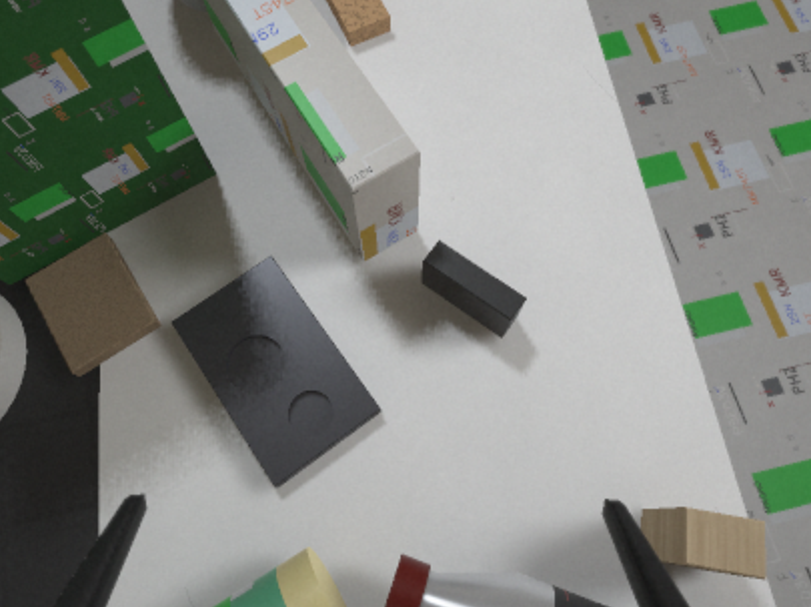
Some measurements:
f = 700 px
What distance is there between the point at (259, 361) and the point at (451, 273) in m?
0.11 m
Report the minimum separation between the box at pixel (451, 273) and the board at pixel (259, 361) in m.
0.06 m
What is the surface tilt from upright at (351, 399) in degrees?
90 degrees
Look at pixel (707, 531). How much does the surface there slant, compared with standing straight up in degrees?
90 degrees
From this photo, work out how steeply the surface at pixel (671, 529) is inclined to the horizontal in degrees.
90 degrees
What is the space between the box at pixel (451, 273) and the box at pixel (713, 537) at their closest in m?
0.10 m
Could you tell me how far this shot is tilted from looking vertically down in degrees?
17 degrees
